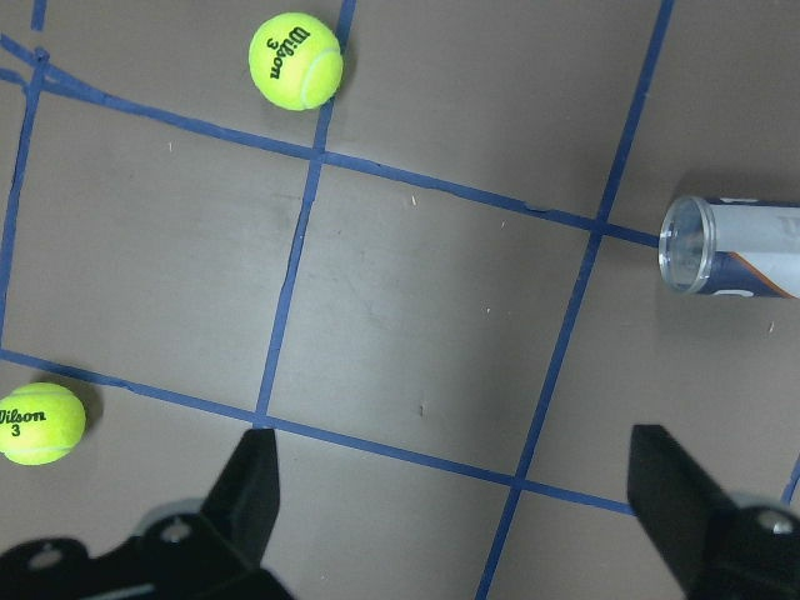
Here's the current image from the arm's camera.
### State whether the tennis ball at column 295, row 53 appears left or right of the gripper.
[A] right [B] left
[B] left

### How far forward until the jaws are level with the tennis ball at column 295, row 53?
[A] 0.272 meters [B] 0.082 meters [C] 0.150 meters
[A] 0.272 meters

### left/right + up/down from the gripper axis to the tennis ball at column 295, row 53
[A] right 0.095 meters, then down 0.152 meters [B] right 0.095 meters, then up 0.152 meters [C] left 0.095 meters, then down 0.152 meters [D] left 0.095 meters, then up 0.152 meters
[D] left 0.095 meters, then up 0.152 meters

